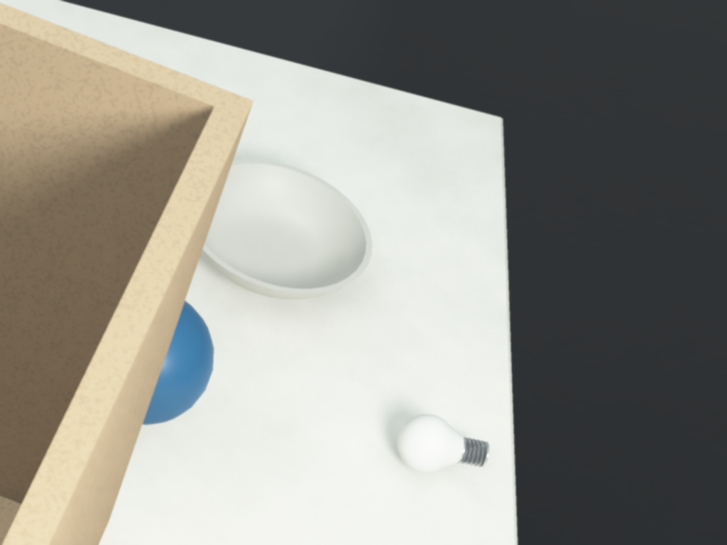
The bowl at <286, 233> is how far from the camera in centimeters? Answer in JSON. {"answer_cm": 105.1}
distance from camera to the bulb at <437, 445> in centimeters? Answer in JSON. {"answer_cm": 95.1}
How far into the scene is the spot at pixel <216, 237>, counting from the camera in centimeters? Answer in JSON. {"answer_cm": 103.2}
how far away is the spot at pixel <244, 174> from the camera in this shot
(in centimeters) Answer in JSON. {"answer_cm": 105.2}
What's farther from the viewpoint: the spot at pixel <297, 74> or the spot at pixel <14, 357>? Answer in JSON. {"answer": "spot at pixel <297, 74>"}
